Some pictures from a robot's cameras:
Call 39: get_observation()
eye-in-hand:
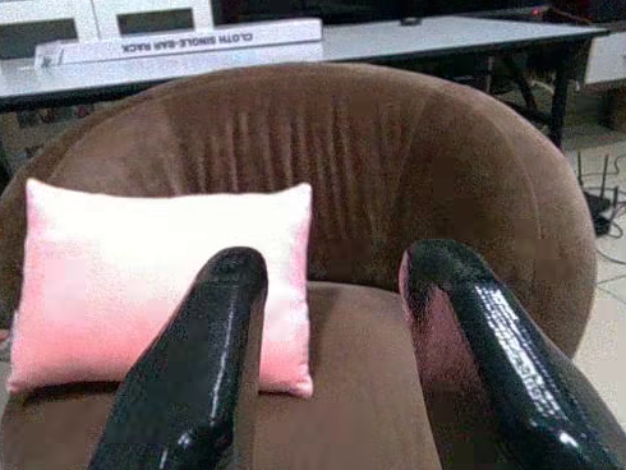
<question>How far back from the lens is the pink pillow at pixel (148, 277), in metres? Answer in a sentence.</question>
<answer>The distance from the camera to the pink pillow at pixel (148, 277) is 0.643 metres.</answer>
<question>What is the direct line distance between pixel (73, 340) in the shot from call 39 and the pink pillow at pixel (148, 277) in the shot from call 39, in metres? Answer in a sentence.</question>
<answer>Pixel (73, 340) in the shot from call 39 and the pink pillow at pixel (148, 277) in the shot from call 39 sit about 0.119 metres from each other.</answer>
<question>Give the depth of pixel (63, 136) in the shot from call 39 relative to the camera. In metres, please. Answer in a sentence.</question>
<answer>Along the camera's viewing axis, pixel (63, 136) in the shot from call 39 is 0.837 metres out.</answer>
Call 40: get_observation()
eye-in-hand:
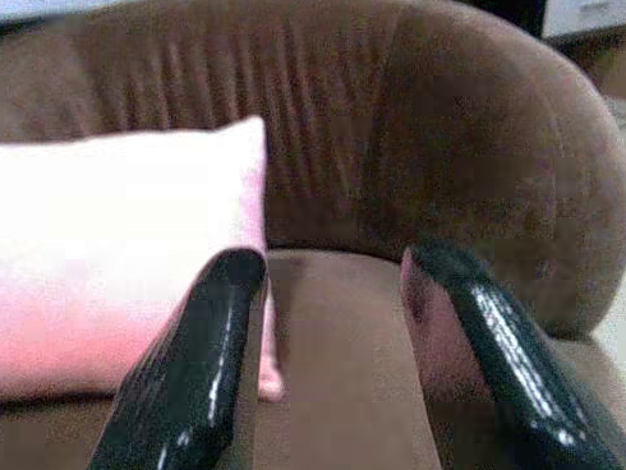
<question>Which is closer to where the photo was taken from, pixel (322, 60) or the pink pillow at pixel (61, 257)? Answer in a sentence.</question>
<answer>Comparing pixel (322, 60) with the pink pillow at pixel (61, 257), the nearer to the camera is the pink pillow at pixel (61, 257).</answer>
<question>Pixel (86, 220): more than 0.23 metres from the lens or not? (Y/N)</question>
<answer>Y</answer>
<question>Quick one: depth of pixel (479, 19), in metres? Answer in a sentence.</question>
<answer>The camera sees pixel (479, 19) at a depth of 0.647 metres.</answer>
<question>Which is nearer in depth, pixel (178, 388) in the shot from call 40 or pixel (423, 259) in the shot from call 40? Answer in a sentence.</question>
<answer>Checking pixel (178, 388) in the shot from call 40 against pixel (423, 259) in the shot from call 40, the one with less depth is pixel (178, 388) in the shot from call 40.</answer>
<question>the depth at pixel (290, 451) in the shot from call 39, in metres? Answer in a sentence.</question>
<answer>Seen from the camera, pixel (290, 451) in the shot from call 39 lies at a depth of 0.588 metres.</answer>
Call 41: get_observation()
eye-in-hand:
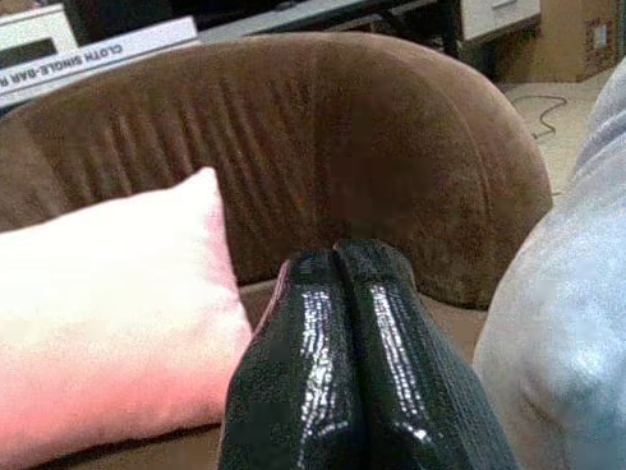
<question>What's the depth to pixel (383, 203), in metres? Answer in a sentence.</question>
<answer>The camera is separated from pixel (383, 203) by 0.686 metres.</answer>
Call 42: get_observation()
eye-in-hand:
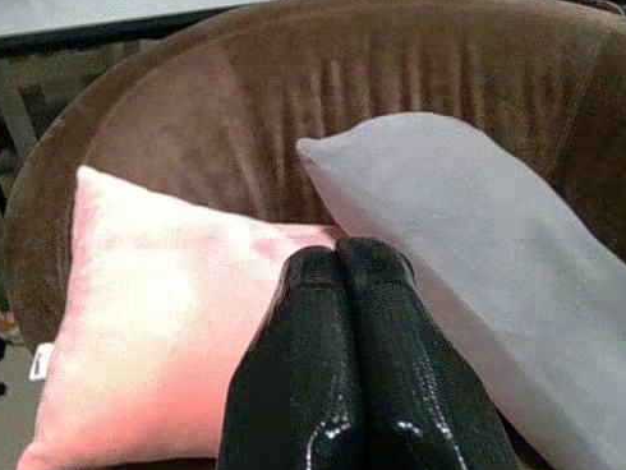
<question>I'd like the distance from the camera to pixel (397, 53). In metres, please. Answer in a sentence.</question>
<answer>From the viewpoint of this photo, pixel (397, 53) is 0.660 metres away.</answer>
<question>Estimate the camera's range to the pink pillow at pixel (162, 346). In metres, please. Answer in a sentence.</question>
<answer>The distance from the camera to the pink pillow at pixel (162, 346) is 0.434 metres.</answer>
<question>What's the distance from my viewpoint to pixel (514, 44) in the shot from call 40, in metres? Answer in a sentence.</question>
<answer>From where the picture was taken, pixel (514, 44) in the shot from call 40 is about 0.601 metres away.</answer>
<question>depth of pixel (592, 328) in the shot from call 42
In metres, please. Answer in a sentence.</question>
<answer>From the look of it, pixel (592, 328) in the shot from call 42 is 0.432 metres from the camera.</answer>
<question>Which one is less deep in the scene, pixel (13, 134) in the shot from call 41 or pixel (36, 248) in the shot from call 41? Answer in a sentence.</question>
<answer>The nearer to the camera, of pixel (13, 134) in the shot from call 41 and pixel (36, 248) in the shot from call 41, is pixel (36, 248) in the shot from call 41.</answer>
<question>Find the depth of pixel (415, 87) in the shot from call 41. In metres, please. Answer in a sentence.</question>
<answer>In camera coordinates, pixel (415, 87) in the shot from call 41 has a depth of 0.648 metres.</answer>
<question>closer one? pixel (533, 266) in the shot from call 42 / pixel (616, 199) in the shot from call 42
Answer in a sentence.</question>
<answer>Measured from the camera, the closer of pixel (533, 266) in the shot from call 42 and pixel (616, 199) in the shot from call 42 is pixel (533, 266) in the shot from call 42.</answer>
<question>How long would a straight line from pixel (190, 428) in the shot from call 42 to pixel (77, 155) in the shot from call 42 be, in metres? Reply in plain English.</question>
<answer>Straight-line distance, pixel (190, 428) in the shot from call 42 to pixel (77, 155) in the shot from call 42: 0.304 metres.</answer>
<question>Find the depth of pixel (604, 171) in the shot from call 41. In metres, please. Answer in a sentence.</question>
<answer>From where the picture was taken, pixel (604, 171) in the shot from call 41 is about 0.227 metres away.</answer>
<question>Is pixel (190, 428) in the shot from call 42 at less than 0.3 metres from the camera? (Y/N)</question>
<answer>N</answer>
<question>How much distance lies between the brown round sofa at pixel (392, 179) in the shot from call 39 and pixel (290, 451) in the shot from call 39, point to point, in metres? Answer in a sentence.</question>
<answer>A straight line from the brown round sofa at pixel (392, 179) in the shot from call 39 to pixel (290, 451) in the shot from call 39 would be 0.453 metres long.</answer>
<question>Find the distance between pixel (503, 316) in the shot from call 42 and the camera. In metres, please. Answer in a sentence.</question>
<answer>From where the picture was taken, pixel (503, 316) in the shot from call 42 is about 0.442 metres away.</answer>
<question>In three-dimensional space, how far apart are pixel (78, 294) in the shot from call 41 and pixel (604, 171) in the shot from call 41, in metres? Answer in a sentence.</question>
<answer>The estimated distance from pixel (604, 171) in the shot from call 41 to pixel (78, 294) in the shot from call 41 is 0.464 metres.</answer>
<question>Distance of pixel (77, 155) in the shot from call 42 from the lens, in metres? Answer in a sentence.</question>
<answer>Pixel (77, 155) in the shot from call 42 lies at roughly 0.539 metres from the camera.</answer>
